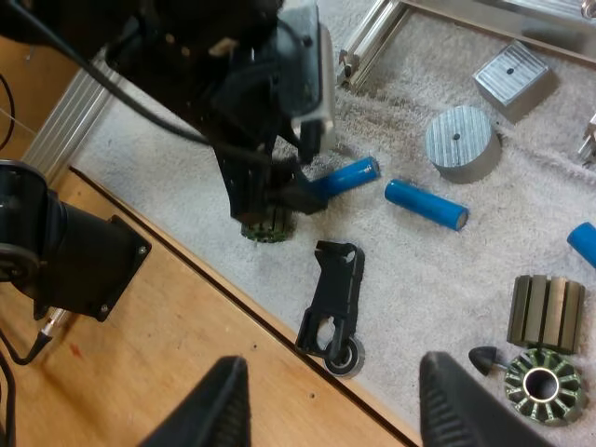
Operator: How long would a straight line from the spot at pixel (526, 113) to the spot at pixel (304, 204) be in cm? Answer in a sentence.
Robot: The 3D distance between the spot at pixel (526, 113) and the spot at pixel (304, 204) comes to 17.9 centimetres.
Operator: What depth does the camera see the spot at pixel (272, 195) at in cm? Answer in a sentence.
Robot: In this image, the depth of the spot at pixel (272, 195) is roughly 40.9 centimetres.
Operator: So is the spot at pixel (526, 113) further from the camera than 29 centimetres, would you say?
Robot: yes
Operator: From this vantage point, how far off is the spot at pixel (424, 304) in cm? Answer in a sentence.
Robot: The spot at pixel (424, 304) has a depth from the camera of 41.1 centimetres.
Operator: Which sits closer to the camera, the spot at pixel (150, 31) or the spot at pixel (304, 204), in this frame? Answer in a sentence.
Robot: Between the spot at pixel (304, 204) and the spot at pixel (150, 31), the nearer to the camera turns out to be the spot at pixel (150, 31).
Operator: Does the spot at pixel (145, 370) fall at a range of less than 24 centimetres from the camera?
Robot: no
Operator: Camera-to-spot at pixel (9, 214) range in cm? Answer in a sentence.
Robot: In camera coordinates, the spot at pixel (9, 214) has a depth of 46.6 centimetres.
